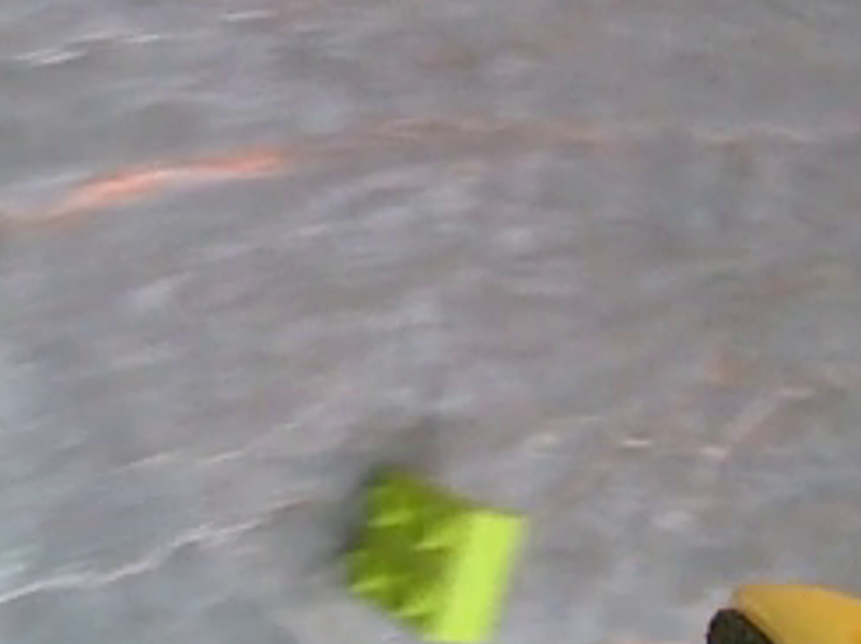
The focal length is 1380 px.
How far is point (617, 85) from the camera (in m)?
0.376
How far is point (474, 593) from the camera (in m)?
0.318
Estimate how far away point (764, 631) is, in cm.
8.3
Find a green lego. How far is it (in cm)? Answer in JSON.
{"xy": [432, 558], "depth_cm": 31.7}
